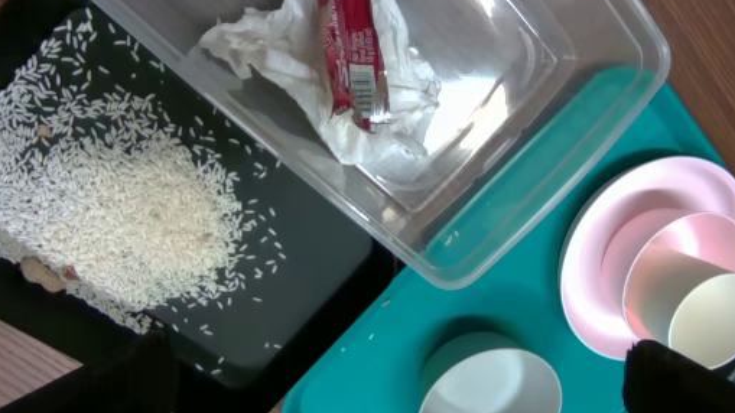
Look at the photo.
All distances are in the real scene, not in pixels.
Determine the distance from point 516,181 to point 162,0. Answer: 0.259 m
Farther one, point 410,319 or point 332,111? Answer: Point 410,319
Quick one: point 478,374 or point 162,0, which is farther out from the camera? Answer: Point 478,374
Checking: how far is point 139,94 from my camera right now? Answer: 0.306 m
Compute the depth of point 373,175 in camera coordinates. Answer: 0.336 m
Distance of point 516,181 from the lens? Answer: 0.332 m
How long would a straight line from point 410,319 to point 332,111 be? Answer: 0.196 m
